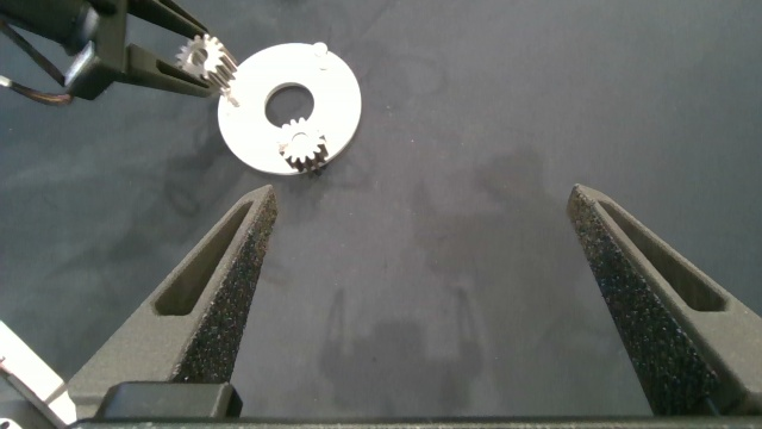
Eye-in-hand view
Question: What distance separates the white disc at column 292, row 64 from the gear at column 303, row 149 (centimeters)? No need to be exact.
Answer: 11 centimeters

